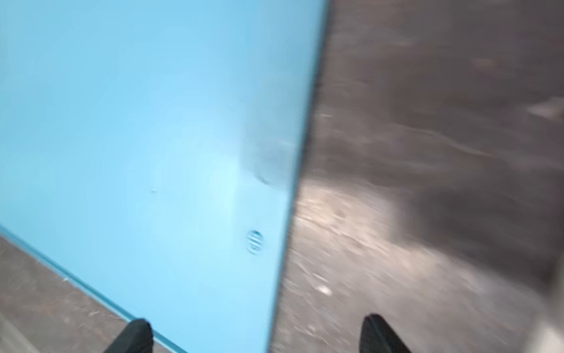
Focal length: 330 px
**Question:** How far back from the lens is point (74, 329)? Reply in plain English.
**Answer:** The photo places point (74, 329) at a depth of 9.9 in.

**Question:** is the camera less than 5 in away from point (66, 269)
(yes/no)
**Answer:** no

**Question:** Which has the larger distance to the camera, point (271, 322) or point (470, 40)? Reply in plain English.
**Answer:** Measured from the camera, the farther of point (271, 322) and point (470, 40) is point (271, 322).

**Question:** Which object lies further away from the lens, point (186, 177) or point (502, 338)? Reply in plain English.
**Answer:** Of point (186, 177) and point (502, 338), the more distant from the viewpoint is point (186, 177).

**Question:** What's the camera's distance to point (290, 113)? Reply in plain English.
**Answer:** The camera is separated from point (290, 113) by 4.7 in.

